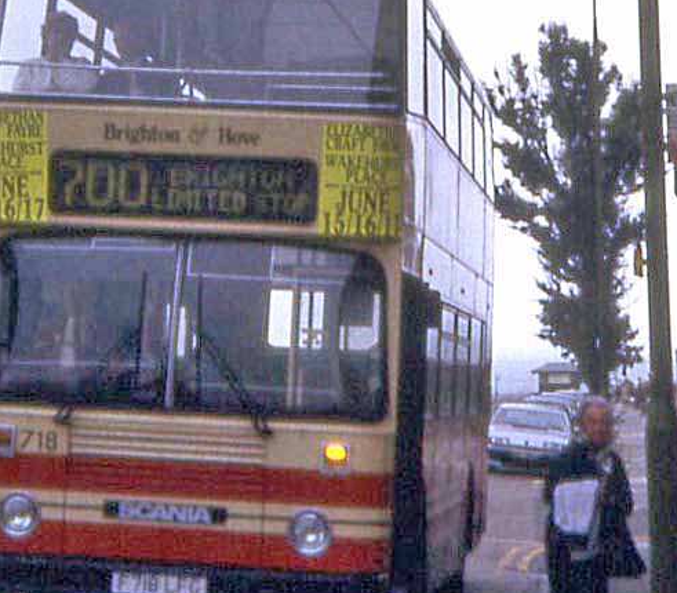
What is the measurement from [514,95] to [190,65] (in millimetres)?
64604

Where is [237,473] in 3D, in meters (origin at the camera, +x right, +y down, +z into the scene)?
(-0.58, 1.01, 12.33)

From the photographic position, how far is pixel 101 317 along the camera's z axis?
12464 mm

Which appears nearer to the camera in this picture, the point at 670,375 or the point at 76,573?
the point at 670,375

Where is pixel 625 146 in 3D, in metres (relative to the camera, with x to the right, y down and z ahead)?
(9.12, -4.76, 68.79)

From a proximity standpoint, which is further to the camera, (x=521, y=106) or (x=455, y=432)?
(x=521, y=106)

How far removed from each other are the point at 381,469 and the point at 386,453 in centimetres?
10

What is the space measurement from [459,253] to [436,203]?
7.20 ft

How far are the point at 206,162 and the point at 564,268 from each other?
62119mm

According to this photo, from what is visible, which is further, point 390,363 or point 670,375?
point 390,363

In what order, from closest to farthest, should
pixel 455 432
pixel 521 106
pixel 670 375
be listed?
pixel 670 375 < pixel 455 432 < pixel 521 106

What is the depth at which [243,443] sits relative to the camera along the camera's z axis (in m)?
12.3

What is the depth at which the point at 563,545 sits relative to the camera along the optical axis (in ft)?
40.5

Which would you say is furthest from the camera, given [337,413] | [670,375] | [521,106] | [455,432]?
[521,106]

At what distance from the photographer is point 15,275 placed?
12639 mm

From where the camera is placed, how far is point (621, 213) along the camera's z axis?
241ft

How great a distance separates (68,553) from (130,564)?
38cm

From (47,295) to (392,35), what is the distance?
2573 mm

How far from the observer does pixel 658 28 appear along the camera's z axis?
34.0 feet

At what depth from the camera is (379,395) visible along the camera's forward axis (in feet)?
40.6

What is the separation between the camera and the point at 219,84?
12.8m

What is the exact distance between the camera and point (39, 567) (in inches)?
487

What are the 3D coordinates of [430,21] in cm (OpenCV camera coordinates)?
(62, -186, 1455)
